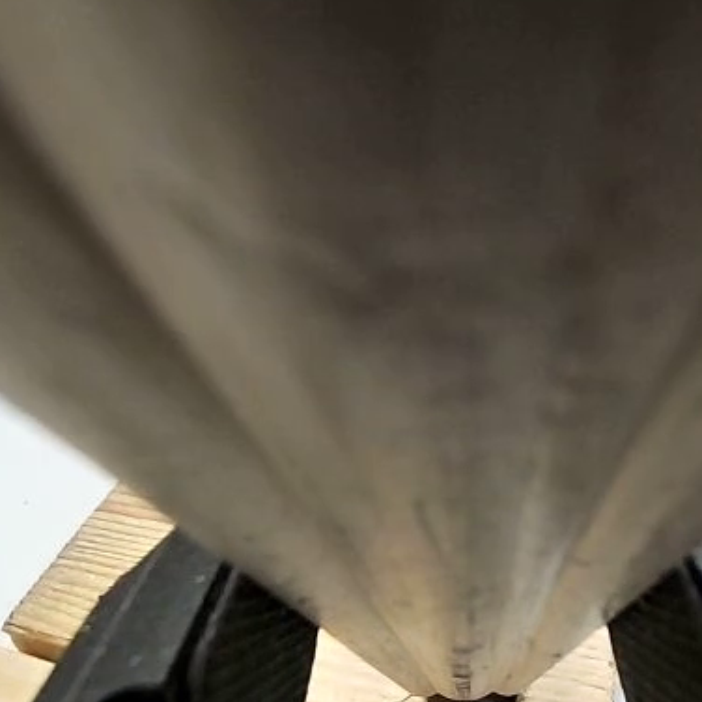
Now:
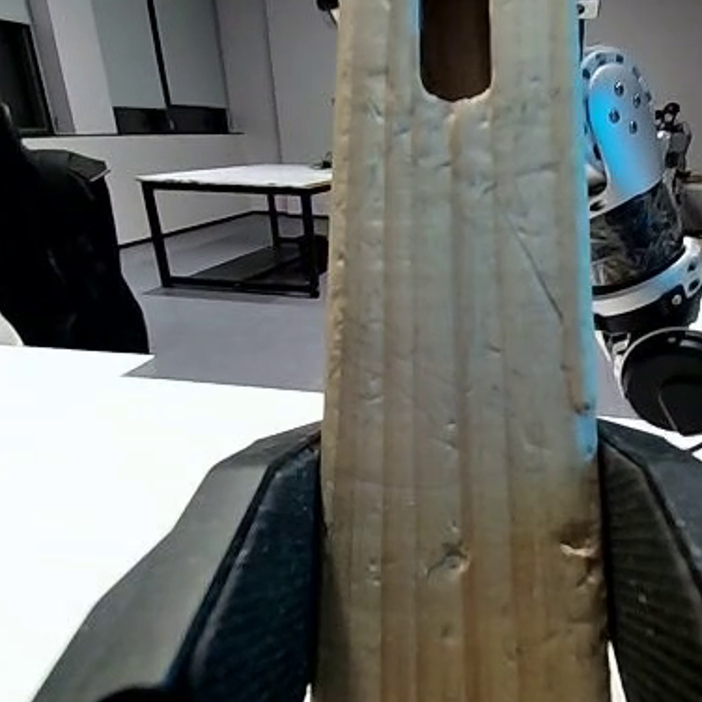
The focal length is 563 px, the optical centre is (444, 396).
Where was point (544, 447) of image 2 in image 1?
moved
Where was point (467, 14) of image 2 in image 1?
moved
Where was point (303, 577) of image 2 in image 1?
on the gripper
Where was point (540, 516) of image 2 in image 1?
moved
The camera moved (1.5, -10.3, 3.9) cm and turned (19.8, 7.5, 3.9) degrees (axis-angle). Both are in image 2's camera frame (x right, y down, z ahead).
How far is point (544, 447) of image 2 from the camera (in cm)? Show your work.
In image 1: it moved, so can't triangulate
Depth by eye ≈ 7.9 cm
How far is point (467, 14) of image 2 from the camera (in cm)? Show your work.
In image 1: it moved, so can't triangulate
Depth by eye ≈ 9.8 cm
